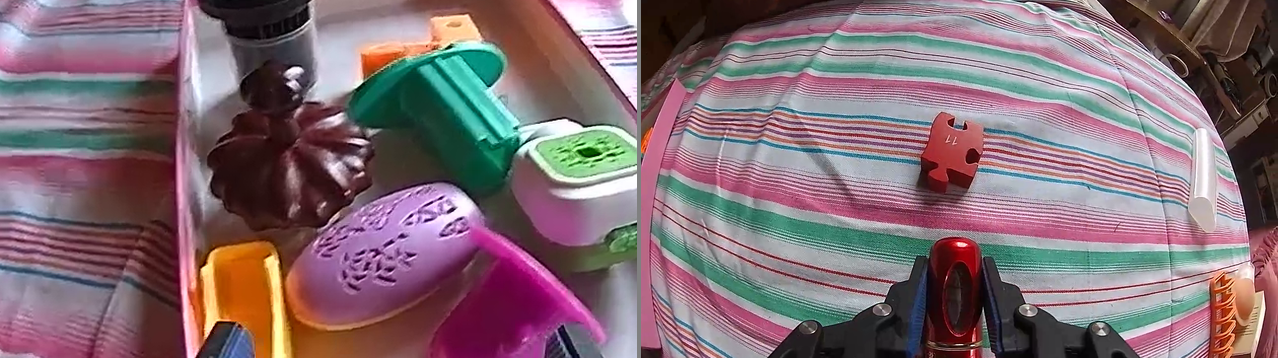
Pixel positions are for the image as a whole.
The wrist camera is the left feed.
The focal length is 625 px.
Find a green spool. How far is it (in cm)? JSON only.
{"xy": [443, 101], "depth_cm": 24.7}
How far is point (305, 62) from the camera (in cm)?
28.1
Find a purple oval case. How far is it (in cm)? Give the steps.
Location: (382, 254)
Opposite edges: (289, 300), (478, 210)
Size in the image = sqrt((478 - 289)^2 + (300 - 210)^2) = 209 px
Physical size: about 7.3 cm
Depth = focal length * physical size / size in the image = 625 * 7.3 / 209 = 21.8 cm
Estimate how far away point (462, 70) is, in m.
0.259
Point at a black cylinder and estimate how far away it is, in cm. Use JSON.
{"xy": [266, 15], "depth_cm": 25.0}
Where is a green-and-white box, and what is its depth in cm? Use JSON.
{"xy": [591, 193], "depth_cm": 19.5}
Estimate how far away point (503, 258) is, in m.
0.186
